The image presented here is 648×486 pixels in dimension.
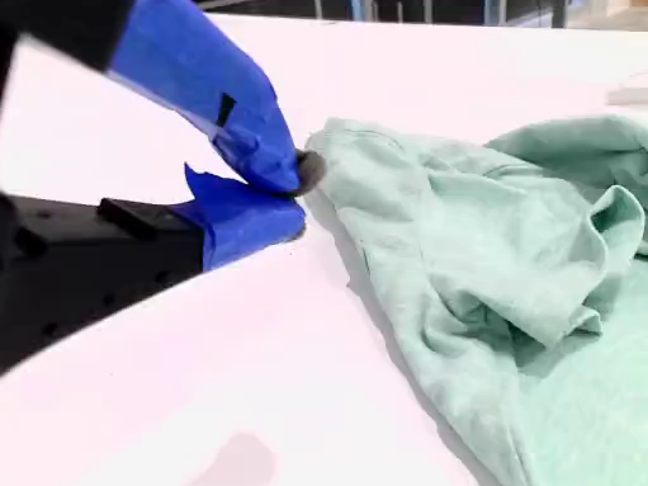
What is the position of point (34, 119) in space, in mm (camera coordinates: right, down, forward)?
(-254, -121, 501)

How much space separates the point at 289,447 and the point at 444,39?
1.947 ft

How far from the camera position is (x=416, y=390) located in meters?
0.15

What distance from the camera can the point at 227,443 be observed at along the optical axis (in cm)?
14.9

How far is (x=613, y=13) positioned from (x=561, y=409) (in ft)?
8.90

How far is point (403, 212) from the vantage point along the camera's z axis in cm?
23.0

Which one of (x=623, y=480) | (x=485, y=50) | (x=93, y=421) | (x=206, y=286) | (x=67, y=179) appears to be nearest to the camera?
(x=623, y=480)

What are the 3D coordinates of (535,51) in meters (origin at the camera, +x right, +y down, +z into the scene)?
(0.201, -0.200, 0.504)

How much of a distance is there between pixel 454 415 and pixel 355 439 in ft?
0.09

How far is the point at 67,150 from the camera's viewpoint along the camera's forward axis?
0.40 meters

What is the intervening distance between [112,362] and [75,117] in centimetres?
37.7

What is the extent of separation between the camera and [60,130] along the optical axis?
1.500ft

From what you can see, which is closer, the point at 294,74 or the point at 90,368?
the point at 90,368

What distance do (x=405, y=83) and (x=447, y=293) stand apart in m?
0.34

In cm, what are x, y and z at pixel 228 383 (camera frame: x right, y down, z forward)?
(-2.8, 4.6, 16.9)

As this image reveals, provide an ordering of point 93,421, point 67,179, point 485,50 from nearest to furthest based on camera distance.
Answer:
point 93,421 → point 67,179 → point 485,50

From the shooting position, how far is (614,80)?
0.38 meters

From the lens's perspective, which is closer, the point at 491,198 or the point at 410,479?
the point at 410,479

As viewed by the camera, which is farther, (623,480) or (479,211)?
(479,211)

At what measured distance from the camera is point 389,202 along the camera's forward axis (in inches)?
9.32

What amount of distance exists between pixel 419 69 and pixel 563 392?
0.42m

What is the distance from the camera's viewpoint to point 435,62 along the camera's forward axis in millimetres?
520

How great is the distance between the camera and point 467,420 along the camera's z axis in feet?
0.44
